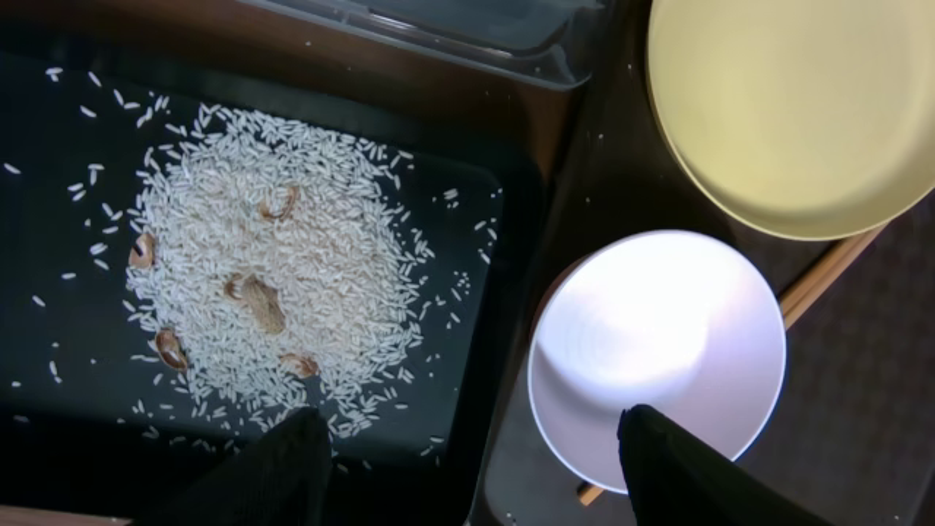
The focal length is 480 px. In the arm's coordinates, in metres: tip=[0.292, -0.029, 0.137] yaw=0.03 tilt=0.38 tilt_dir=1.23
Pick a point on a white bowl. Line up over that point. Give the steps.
White bowl: pixel (661, 333)
Going straight down, the gripper lands at: (428, 302)
Error right in the image ≈ 0.122 m
Error up in the image ≈ -0.019 m
Image right, in the arm's axes = (cos(yaw), sin(yaw)) = (cos(0.03), sin(0.03)) = (1.000, 0.030)
Image up, in the arm's axes = (-sin(yaw), cos(yaw)) = (-0.030, 1.000)
Move = error right · image right + error up · image up = 0.122 · (1.000, 0.030) + (-0.019) · (-0.030, 1.000) = (0.123, -0.015) m
New position = tip + move = (0.292, -0.029) + (0.123, -0.015) = (0.415, -0.044) m
Length of the move = √(0.123² + (-0.015)²) = 0.124 m
Lined up before moving (within 0.02 m)? 0.124 ≥ 0.02, so no
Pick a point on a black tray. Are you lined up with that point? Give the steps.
Black tray: pixel (82, 466)
Going straight down, the gripper lands at: (428, 302)
Error right in the image ≈ -0.162 m
Error up in the image ≈ -0.075 m
Image right, in the arm's axes = (cos(yaw), sin(yaw)) = (cos(0.03), sin(0.03)) = (1.000, 0.030)
Image up, in the arm's axes = (-sin(yaw), cos(yaw)) = (-0.030, 1.000)
Move = error right · image right + error up · image up = -0.162 · (1.000, 0.030) + (-0.075) · (-0.030, 1.000) = (-0.160, -0.080) m
New position = tip + move = (0.292, -0.029) + (-0.160, -0.080) = (0.132, -0.109) m
Length of the move = √((-0.160)² + (-0.080)²) = 0.179 m
Lined up (within 0.02 m)? 0.179 ≥ 0.02, so no
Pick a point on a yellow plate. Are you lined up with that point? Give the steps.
Yellow plate: pixel (794, 79)
Going straight down, the gripper lands at: (428, 302)
Error right in the image ≈ 0.189 m
Error up in the image ≈ 0.114 m
Image right, in the arm's axes = (cos(yaw), sin(yaw)) = (cos(0.03), sin(0.03)) = (1.000, 0.030)
Image up, in the arm's axes = (-sin(yaw), cos(yaw)) = (-0.030, 1.000)
Move = error right · image right + error up · image up = 0.189 · (1.000, 0.030) + 0.114 · (-0.030, 1.000) = (0.186, 0.120) m
New position = tip + move = (0.292, -0.029) + (0.186, 0.120) = (0.478, 0.091) m
Length of the move = √(0.186² + 0.120²) = 0.221 m
Lined up (within 0.02 m)? 0.221 ≥ 0.02, so no
